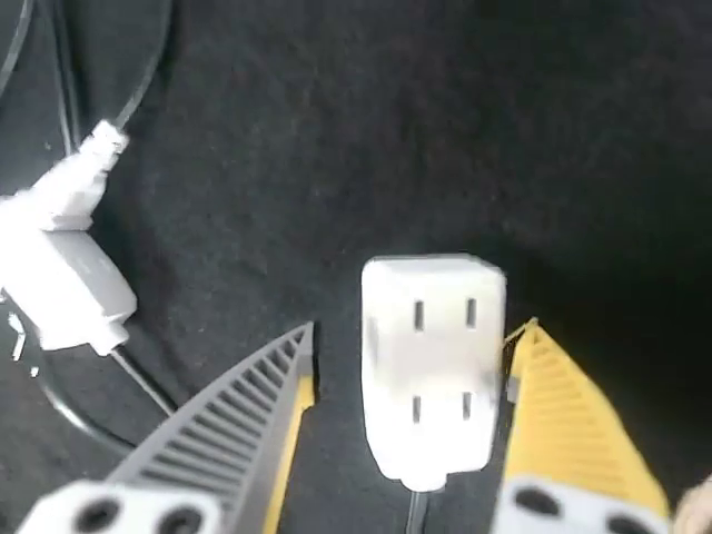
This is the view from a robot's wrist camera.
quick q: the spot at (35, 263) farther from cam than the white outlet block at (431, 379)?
Yep
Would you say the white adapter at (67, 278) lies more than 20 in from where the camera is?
Nope
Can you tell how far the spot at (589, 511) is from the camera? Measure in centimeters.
Depth: 7.2 cm.
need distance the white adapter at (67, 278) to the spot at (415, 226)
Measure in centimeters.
Close to 12.0 cm.
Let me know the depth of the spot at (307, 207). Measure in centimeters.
The camera is 15.1 cm from the spot at (307, 207).
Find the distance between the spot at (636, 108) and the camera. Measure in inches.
About 4.6 in from the camera.
